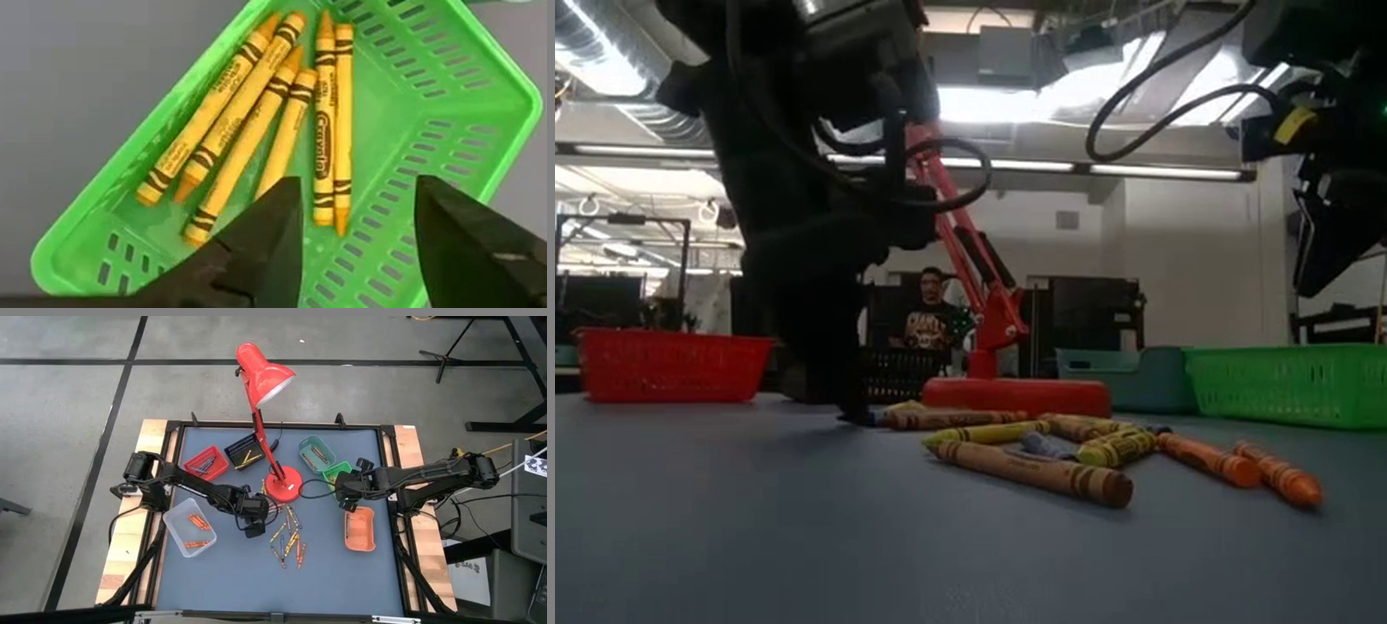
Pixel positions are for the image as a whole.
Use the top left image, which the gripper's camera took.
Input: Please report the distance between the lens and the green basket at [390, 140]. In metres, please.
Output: 0.223 metres.
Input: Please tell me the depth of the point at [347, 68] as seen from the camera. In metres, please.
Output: 0.205 metres.
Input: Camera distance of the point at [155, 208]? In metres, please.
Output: 0.192 metres.
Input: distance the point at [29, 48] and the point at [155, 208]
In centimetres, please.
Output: 7.2 centimetres.
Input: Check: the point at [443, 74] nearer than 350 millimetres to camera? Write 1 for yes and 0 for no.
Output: 1
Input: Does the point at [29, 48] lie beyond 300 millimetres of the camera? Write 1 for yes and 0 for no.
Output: 0
